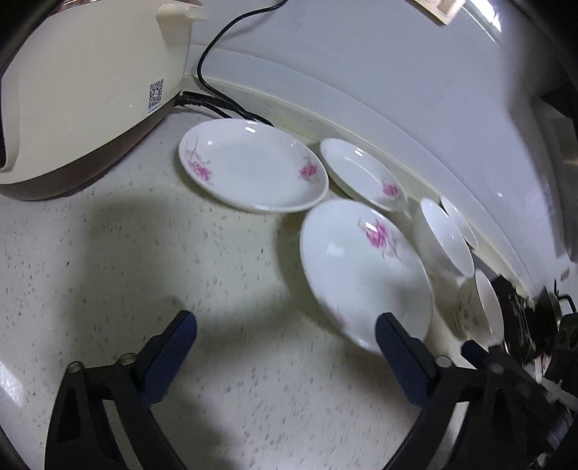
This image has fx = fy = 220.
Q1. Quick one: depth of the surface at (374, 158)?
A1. I'd say 32.3 centimetres.

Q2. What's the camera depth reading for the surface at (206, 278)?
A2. It's 15.4 centimetres away.

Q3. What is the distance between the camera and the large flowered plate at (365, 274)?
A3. The camera is 21.4 centimetres from the large flowered plate at (365, 274).

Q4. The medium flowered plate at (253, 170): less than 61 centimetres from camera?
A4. Yes.

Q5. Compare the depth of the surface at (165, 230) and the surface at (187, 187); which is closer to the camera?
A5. I'd say the surface at (165, 230).

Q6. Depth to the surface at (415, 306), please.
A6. 19.9 centimetres from the camera.

